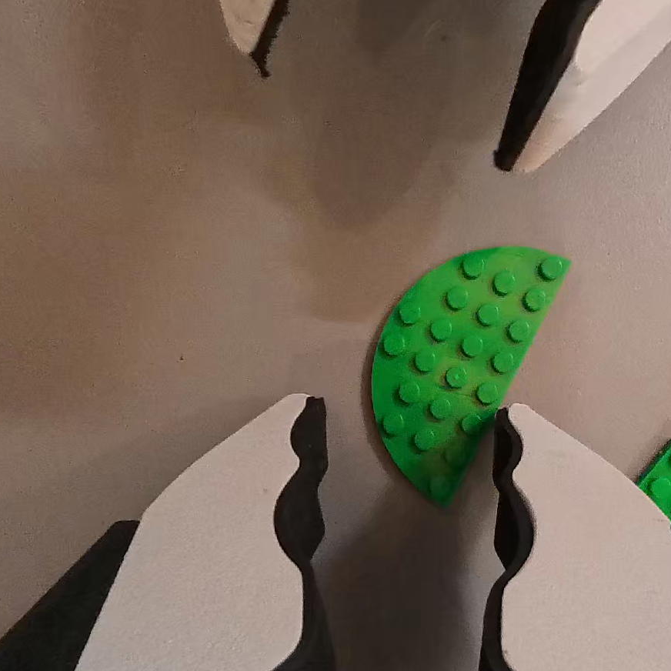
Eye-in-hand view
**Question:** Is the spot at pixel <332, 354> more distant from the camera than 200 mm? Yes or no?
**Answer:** No

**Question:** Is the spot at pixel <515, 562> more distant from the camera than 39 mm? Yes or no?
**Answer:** Yes

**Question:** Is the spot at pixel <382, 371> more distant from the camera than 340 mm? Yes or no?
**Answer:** No

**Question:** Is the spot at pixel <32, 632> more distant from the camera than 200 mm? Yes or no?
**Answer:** No

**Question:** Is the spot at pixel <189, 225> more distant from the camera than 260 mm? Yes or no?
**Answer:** No

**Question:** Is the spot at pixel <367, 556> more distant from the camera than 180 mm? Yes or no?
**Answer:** No

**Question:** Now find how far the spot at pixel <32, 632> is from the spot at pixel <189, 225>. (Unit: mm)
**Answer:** 101 mm

